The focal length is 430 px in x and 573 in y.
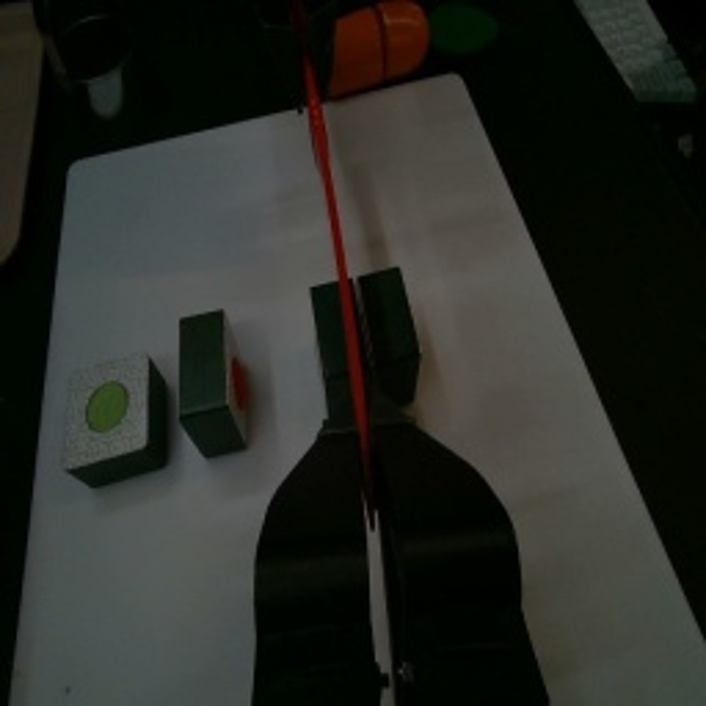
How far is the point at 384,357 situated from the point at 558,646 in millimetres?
111

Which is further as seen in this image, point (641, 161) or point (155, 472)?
point (641, 161)

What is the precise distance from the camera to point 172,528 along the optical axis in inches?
7.50

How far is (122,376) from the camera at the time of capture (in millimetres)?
198

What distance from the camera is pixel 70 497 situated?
19.5 cm

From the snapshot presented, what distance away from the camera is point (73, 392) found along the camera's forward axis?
196mm

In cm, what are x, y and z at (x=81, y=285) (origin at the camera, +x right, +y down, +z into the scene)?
(-15.2, -3.1, 23.5)

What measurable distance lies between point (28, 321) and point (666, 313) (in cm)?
34.4

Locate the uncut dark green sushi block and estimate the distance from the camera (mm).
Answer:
[392,332], 180 mm

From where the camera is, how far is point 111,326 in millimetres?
226

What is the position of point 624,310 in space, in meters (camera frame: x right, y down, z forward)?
(0.143, -0.020, 0.222)

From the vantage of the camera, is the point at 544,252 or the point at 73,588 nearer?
the point at 73,588

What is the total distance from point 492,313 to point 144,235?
0.652 ft

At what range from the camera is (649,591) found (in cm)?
17.5

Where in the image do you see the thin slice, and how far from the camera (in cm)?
(205, 381), 18.0 cm

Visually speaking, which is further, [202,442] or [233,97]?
[233,97]

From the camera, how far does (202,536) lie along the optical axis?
0.621 ft

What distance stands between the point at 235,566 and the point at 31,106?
28.0 centimetres

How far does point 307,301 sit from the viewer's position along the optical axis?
23.0 cm
